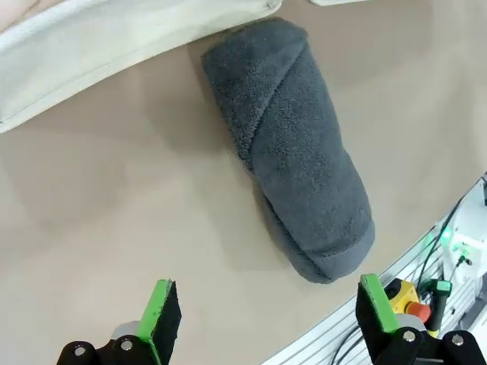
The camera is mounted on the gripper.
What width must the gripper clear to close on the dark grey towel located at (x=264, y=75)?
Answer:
about 74 millimeters
